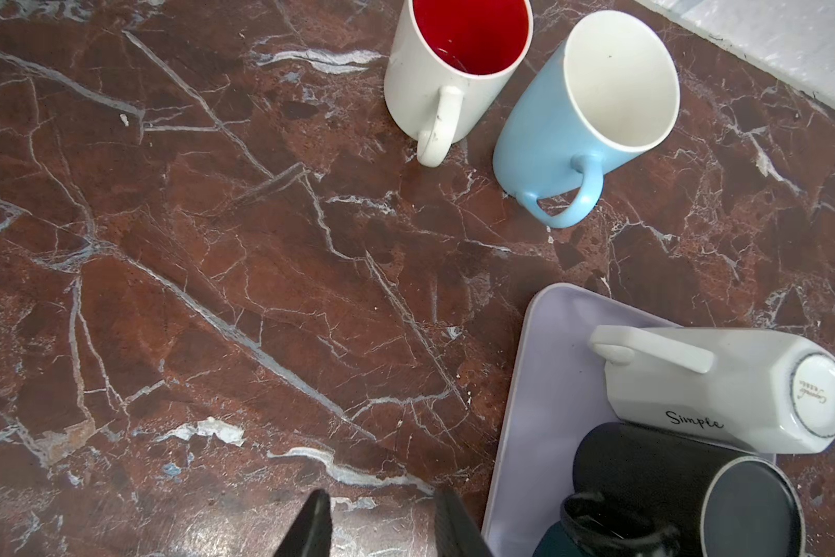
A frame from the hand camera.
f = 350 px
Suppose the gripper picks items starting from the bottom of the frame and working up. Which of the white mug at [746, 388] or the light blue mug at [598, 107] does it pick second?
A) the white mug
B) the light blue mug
B
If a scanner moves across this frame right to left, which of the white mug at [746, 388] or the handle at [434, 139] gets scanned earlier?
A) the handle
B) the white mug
B
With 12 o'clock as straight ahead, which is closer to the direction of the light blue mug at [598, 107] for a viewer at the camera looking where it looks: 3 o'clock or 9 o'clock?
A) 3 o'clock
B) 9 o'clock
A
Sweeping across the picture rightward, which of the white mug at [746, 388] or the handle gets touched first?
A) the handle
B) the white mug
A
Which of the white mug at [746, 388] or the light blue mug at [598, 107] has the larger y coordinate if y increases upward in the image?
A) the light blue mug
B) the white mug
A
